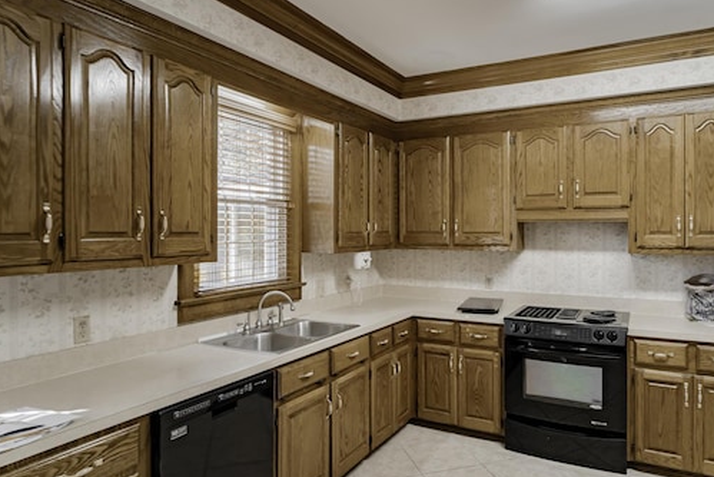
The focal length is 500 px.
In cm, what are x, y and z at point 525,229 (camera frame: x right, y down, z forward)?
(139, -7, 399)

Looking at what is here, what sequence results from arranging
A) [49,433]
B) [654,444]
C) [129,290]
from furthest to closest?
[654,444], [129,290], [49,433]

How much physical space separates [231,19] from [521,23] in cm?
170

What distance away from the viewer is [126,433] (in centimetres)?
182

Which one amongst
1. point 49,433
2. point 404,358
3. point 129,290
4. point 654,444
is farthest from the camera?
point 404,358

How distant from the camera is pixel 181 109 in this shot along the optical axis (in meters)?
2.33

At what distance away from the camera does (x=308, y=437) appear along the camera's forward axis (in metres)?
2.72

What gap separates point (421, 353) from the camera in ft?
12.5

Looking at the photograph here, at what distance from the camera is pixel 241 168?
10.3ft

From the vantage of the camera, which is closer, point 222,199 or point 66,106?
point 66,106

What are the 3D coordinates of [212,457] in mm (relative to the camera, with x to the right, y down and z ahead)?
(-590, 902, 2125)

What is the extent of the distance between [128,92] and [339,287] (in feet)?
7.74

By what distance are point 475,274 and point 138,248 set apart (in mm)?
2879

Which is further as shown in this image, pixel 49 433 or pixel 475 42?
pixel 475 42

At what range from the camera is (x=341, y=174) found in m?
3.53

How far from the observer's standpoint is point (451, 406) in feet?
12.2

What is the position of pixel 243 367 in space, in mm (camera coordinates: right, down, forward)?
(-504, 580, 2305)

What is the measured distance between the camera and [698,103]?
10.2 ft

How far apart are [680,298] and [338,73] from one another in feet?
9.50

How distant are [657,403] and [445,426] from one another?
148cm

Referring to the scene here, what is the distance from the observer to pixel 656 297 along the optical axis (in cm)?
348

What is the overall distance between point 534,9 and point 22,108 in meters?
2.50

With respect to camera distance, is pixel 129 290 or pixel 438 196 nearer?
pixel 129 290
